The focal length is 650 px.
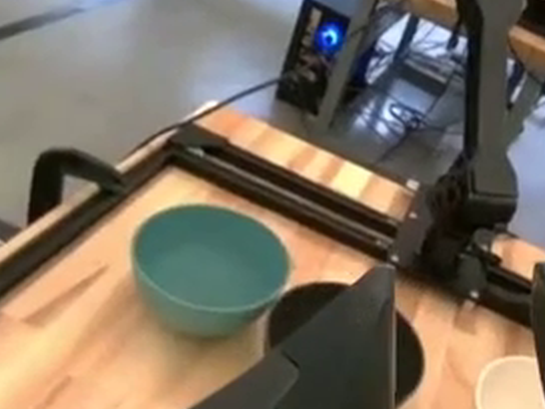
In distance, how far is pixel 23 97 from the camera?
2.49m

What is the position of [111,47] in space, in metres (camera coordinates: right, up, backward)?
(-0.676, 0.681, -2.957)

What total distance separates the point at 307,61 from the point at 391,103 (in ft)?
1.54

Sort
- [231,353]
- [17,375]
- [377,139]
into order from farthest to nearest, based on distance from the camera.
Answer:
1. [377,139]
2. [231,353]
3. [17,375]

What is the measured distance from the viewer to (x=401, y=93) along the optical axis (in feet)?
10.19

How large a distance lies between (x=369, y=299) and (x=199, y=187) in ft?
2.52

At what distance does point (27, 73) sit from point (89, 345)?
87.48 inches

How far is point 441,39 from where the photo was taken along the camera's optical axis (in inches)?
132.79

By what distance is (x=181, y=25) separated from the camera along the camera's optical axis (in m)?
3.34

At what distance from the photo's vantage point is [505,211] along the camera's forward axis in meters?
0.71

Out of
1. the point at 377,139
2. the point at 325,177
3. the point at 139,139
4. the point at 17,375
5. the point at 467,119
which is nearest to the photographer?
the point at 17,375

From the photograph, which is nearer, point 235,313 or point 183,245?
point 235,313

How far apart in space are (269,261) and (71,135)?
6.058ft

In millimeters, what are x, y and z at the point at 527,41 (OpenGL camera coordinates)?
(772, 498, -1855)

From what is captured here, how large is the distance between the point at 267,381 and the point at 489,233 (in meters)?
0.77

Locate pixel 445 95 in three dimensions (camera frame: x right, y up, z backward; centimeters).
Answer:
(85.6, 54.1, -311.1)

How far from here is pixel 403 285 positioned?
790 millimetres

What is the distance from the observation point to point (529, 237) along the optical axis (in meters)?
2.58

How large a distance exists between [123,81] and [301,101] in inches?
28.73

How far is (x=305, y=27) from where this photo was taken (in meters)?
2.75

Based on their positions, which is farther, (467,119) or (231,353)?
(467,119)

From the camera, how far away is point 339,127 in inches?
106.77

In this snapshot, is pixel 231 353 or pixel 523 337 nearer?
pixel 231 353
